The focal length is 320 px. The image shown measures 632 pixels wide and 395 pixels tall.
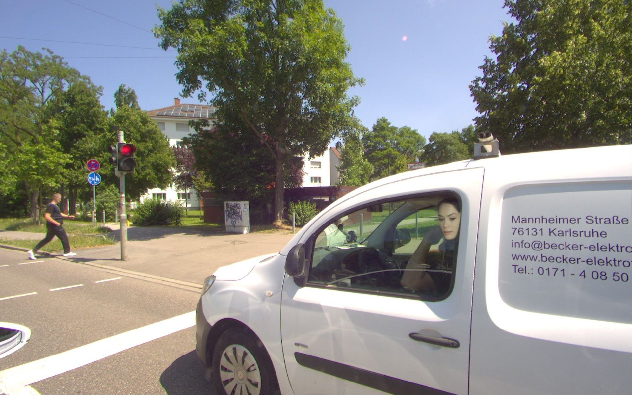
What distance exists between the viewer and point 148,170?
28.5 metres

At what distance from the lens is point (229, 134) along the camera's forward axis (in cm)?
1743

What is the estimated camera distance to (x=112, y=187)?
85.1 feet

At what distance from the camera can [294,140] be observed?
16.8 metres

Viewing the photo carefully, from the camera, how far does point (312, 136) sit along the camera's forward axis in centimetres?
1607

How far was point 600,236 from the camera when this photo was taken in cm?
132

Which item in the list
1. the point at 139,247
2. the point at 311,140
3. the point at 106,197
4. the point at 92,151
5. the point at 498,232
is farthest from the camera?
the point at 92,151

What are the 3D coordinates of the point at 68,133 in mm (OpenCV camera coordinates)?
(-25053, -6859, 32694)

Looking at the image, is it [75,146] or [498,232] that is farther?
[75,146]

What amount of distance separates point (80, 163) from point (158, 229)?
22.7m

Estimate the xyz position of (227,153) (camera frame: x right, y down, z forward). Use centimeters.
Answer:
(-433, -236, 1574)

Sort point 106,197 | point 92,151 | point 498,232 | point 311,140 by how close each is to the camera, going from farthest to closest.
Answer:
1. point 92,151
2. point 106,197
3. point 311,140
4. point 498,232

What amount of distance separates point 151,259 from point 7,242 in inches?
325

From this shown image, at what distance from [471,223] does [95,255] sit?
1073cm

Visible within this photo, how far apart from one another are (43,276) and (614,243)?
29.8 feet

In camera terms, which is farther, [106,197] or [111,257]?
[106,197]

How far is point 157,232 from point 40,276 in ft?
27.6

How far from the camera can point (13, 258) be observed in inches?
364

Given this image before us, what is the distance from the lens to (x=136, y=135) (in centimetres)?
2845

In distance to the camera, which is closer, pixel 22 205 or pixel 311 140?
pixel 311 140

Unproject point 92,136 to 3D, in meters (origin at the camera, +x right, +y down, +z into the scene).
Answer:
(-23.00, -6.62, 33.27)

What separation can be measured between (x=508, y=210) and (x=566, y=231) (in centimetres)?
24

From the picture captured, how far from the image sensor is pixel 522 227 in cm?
148
